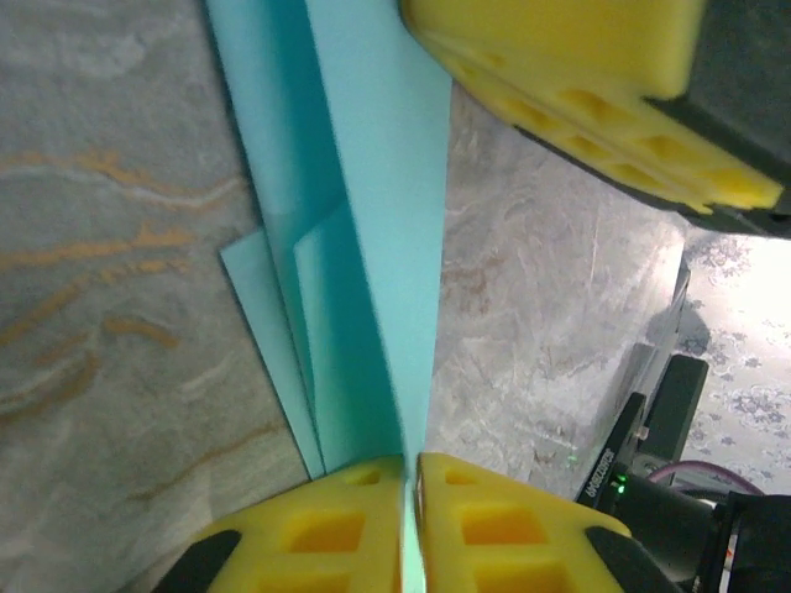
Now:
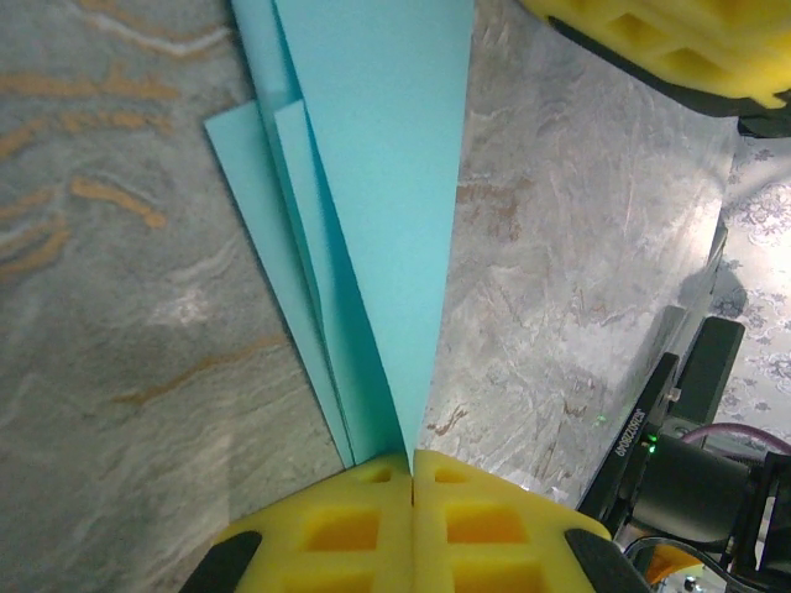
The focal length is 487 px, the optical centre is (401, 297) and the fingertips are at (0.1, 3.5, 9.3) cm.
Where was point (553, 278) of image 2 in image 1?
[521, 340]
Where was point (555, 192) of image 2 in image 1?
[522, 264]
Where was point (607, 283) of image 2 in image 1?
[573, 337]
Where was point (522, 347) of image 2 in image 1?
[492, 406]
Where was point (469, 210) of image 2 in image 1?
[442, 293]
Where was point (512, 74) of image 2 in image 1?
[481, 173]
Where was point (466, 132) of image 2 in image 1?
[440, 228]
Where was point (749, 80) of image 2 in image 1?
[682, 193]
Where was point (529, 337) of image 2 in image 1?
[499, 396]
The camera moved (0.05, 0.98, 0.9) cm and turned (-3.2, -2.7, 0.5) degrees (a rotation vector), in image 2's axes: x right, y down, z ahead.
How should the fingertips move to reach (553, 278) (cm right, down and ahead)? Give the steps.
Same point in image 1: (521, 340)
Lens distortion: small
With the camera's turn undone = (521, 340) rotated by (3.2, 2.7, -0.5) degrees = (545, 312)
Shift in y = 312 - 278 = 34 px
Pixels from centre = 312 - 297 = 15 px
Depth = (focal length · move down - pixels from centre · move ahead) / shift = (487 · 0.98 - 15 · 0.9) / 34 = (477.26 - 13.5) / 34 = 463.76 / 34 = 13.6 cm
Right of the camera = (x - centre x) · depth / focal length = (553 - 401) · 13.6 / 487 = 4.2 cm
Down from the camera = (y - centre y) · depth / focal length = (278 - 297) · 13.6 / 487 = -0.5 cm
Offset = (right, down, depth) - fingertips = (4.2, -0.5, 13.6) - (0.1, 3.5, 9.3) = (4.1, -4.0, 4.3) cm
Between the fingers? no
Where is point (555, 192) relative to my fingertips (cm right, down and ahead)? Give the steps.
Same point in image 1: (522, 264)
Lens distortion: small
With the camera's turn undone = (522, 264) rotated by (3.2, 2.7, -0.5) degrees = (547, 235)
Shift in y = 235 - 192 = 43 px
Pixels from centre = 235 - 297 = -62 px
Depth = (focal length · move down - pixels from centre · move ahead) / shift = (487 · 0.98 - (-62) · 0.9) / 43 = (477.26 - (-55.8)) / 43 = 533.06 / 43 = 12.4 cm
Right of the camera = (x - centre x) · depth / focal length = (555 - 401) · 12.4 / 487 = 3.9 cm
Down from the camera = (y - centre y) · depth / focal length = (192 - 297) · 12.4 / 487 = -2.7 cm
Offset = (right, down, depth) - fingertips = (3.9, -2.7, 12.4) - (0.1, 3.5, 9.3) = (3.8, -6.2, 3.1) cm
Between the fingers? no
